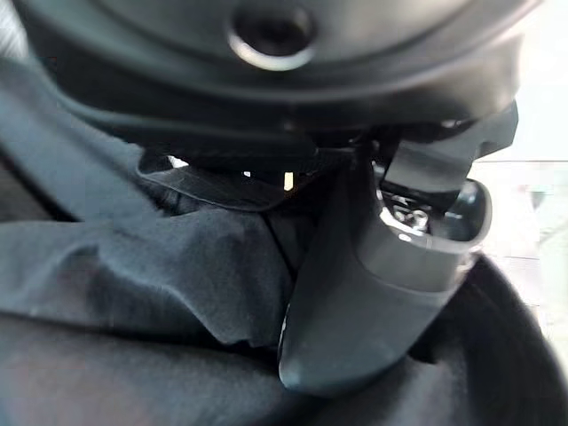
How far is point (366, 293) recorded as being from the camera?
0.218ft

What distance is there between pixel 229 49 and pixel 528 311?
9.7cm

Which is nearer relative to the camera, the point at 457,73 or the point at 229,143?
the point at 457,73

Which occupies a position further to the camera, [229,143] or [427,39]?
[229,143]

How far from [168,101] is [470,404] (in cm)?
10.7

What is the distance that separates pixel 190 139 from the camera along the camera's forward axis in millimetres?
68

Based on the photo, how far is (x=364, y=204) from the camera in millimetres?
62

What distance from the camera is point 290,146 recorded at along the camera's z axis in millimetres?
69

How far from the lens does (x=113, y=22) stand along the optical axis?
4.4 centimetres

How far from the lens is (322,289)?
73 mm

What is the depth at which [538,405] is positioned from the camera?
66 millimetres

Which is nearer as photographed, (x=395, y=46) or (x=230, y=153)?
(x=395, y=46)

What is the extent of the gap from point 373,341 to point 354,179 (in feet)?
0.144

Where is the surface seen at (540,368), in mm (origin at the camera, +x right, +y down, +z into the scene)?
(62, 37, 68)

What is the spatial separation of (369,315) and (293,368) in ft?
0.093

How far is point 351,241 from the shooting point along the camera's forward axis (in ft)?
0.214

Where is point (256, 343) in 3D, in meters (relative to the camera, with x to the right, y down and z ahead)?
(-0.012, 0.036, 0.081)

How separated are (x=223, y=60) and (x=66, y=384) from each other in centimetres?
9.8

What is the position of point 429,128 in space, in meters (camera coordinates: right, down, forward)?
(0.030, -0.021, 0.060)

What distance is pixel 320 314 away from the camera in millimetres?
74

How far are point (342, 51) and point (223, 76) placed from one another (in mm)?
22
